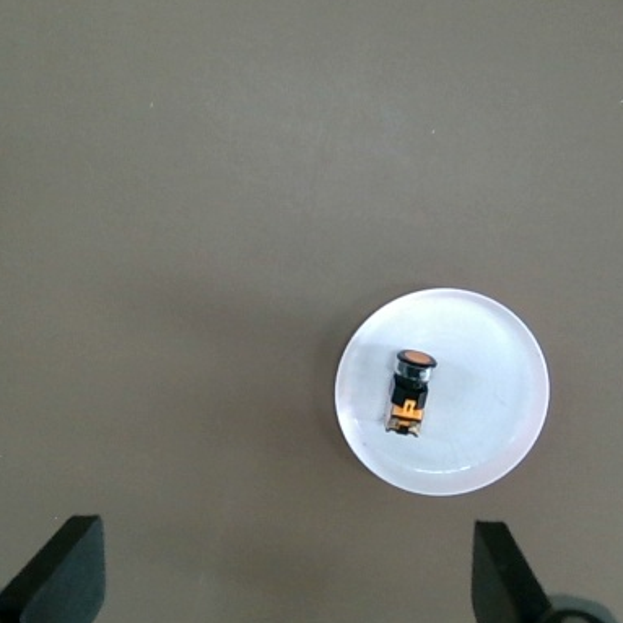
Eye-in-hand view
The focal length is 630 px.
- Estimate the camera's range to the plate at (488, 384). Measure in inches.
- Around 21.9 in.
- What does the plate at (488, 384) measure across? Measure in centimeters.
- Around 18.6 cm.
